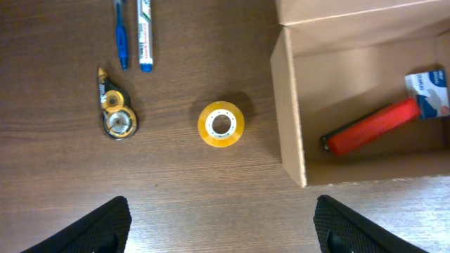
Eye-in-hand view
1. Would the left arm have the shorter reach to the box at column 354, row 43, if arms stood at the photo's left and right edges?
no
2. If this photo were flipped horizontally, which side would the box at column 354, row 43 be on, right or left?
left
